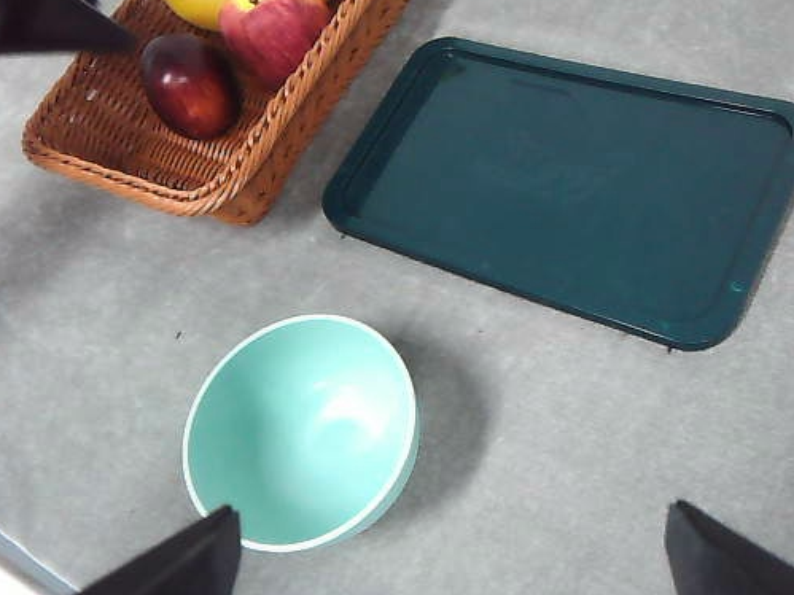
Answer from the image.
[INFO] TCP lateral offset to the mint-green ceramic bowl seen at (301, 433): 8.5 cm left
[INFO] distance from fingertips to the dark green rectangular tray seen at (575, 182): 34.0 cm
[INFO] fingertip plane to the mint-green ceramic bowl: 25.2 cm
